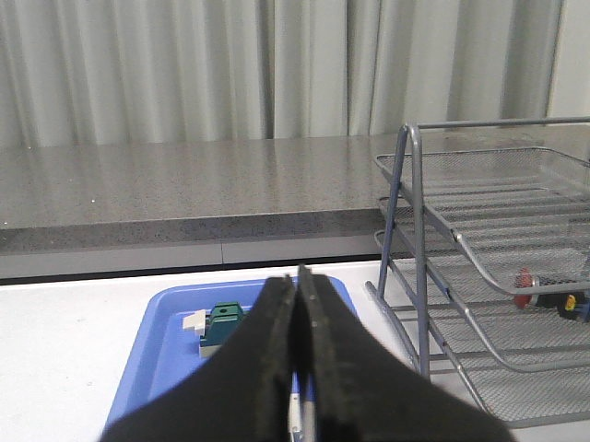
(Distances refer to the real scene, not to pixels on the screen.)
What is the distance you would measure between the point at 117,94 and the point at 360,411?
1.299m

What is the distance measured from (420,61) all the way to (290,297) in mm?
1282

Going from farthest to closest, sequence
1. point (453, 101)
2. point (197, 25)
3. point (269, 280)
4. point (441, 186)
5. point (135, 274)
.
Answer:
point (453, 101), point (197, 25), point (135, 274), point (441, 186), point (269, 280)

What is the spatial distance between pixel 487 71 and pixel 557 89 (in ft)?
0.698

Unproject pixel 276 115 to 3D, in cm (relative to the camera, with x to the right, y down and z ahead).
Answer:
(-5.5, -23.7, 125.7)

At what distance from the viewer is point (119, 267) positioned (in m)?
0.719

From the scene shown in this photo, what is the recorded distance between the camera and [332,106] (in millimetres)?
1264

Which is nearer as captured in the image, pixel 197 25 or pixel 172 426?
pixel 172 426

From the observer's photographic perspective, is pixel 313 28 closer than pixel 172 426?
No

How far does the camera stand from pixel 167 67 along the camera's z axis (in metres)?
1.203

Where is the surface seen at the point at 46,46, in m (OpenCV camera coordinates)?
(-0.639, -0.396, 1.169)

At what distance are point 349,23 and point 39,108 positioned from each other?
845mm

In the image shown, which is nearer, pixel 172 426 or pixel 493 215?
pixel 172 426

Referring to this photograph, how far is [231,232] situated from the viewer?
71.7cm

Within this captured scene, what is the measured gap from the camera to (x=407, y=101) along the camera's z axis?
132.3 cm

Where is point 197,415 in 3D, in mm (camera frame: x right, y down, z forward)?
(-13, 30, 62)

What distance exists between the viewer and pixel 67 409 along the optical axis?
460mm

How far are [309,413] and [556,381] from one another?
470mm

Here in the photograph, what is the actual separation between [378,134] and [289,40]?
356 mm

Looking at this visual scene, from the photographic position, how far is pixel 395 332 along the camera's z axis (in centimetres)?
57.0

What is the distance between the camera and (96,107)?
3.937 feet

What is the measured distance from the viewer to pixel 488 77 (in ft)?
4.236

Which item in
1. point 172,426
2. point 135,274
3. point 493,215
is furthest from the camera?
point 135,274
